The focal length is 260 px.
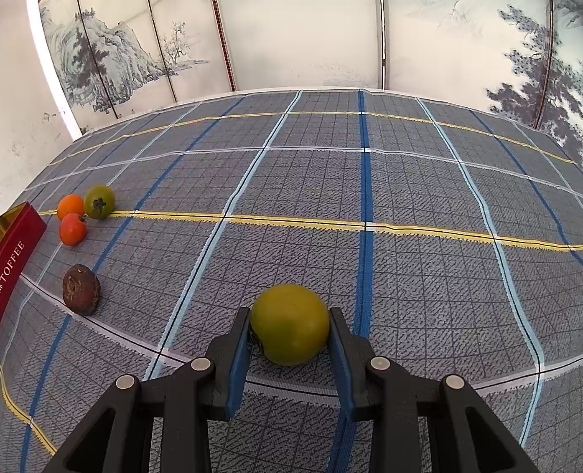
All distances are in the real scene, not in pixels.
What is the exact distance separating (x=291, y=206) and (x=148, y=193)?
0.520ft

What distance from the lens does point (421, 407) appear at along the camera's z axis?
60 mm

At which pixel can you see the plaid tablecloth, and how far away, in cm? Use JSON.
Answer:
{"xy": [416, 279], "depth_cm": 14.0}

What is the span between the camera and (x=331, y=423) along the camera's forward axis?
93 millimetres

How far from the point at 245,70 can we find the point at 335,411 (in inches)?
36.38

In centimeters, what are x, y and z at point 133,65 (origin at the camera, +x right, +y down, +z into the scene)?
(-80.5, -90.2, 92.5)

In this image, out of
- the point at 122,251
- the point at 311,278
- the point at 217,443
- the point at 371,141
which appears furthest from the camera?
the point at 371,141

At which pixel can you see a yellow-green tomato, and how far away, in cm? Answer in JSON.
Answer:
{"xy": [289, 323], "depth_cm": 9.9}

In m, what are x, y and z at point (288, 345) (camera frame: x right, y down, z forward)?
(-0.001, 0.044, 0.098)

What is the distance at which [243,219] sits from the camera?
0.192 meters

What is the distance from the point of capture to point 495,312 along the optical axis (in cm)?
11.6

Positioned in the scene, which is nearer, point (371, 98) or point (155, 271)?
point (155, 271)

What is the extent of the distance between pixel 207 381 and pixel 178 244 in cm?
13.5

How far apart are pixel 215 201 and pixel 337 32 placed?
70.5 cm

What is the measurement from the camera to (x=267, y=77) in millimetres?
740

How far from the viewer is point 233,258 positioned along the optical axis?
6.57 inches

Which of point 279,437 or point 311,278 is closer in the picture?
point 279,437

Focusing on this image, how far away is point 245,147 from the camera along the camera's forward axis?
276mm

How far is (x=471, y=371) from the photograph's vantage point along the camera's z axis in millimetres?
96
